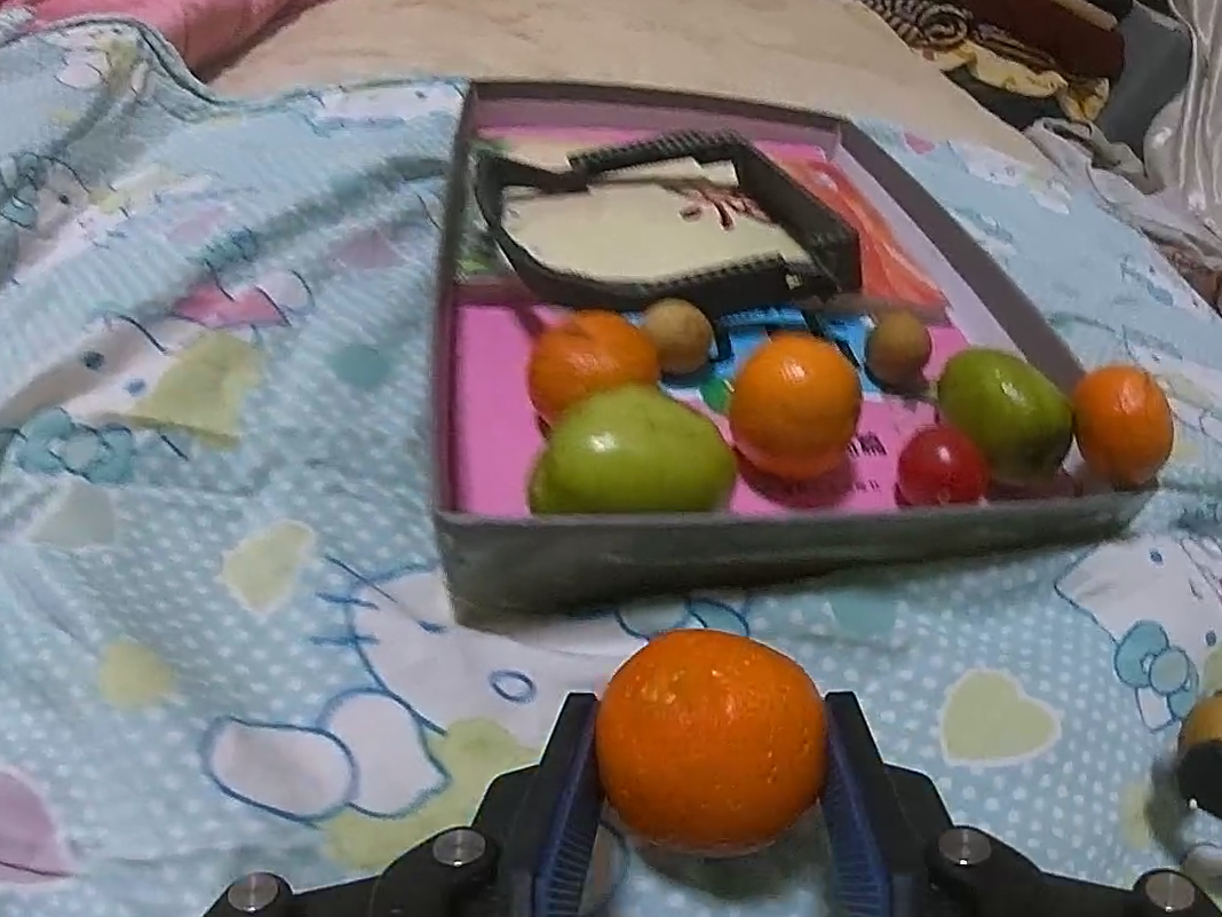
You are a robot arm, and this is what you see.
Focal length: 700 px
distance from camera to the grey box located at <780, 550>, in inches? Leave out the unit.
6.7
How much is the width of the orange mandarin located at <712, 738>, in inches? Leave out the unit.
1.4
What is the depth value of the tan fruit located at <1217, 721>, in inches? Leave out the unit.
5.7
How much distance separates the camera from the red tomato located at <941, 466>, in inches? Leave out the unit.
7.8
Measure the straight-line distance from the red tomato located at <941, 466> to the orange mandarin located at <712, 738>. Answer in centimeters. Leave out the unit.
12.9
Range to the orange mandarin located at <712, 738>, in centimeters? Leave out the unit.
9.8
